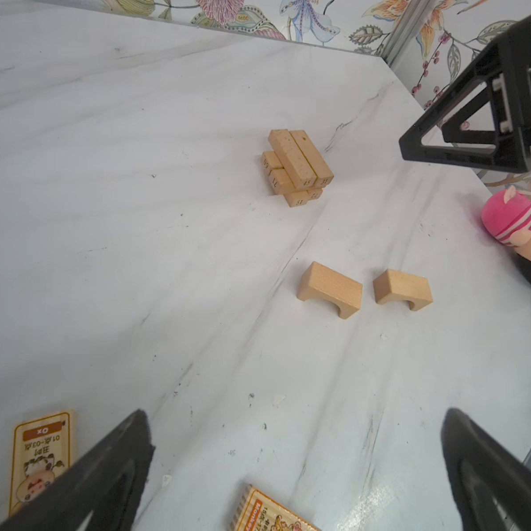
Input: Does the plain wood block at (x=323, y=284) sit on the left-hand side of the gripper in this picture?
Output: No
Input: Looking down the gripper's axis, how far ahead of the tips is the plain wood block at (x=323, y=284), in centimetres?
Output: 19.2 cm
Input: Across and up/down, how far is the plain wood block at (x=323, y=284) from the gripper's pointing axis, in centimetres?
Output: Right 2.9 cm, down 6.7 cm
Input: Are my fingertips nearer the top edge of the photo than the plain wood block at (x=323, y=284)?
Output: No
